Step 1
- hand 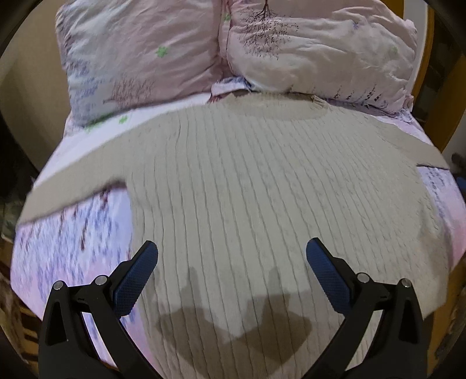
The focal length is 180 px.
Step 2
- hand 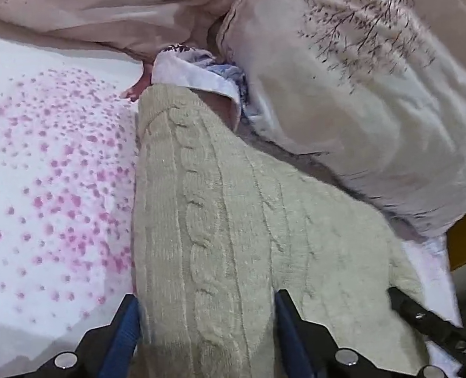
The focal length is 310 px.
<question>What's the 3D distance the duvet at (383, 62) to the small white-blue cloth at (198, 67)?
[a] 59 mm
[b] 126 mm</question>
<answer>b</answer>
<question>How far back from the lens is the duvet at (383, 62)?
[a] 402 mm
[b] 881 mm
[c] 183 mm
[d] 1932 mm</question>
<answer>c</answer>
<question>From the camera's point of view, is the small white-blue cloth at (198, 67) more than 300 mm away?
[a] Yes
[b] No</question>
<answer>b</answer>
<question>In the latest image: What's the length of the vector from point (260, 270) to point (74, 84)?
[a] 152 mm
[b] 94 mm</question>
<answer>a</answer>
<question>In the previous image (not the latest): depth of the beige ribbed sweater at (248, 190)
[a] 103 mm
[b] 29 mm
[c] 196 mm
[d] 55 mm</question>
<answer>c</answer>
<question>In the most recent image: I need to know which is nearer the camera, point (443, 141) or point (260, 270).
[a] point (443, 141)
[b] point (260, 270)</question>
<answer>b</answer>
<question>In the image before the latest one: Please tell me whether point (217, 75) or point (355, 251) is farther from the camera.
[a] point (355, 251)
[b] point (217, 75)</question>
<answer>b</answer>
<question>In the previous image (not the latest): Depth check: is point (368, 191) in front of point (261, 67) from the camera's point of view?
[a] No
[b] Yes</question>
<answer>b</answer>
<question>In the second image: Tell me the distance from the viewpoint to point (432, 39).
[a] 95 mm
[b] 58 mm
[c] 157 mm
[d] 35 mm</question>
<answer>c</answer>
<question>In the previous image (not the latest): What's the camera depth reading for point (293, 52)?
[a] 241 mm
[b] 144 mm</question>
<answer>a</answer>
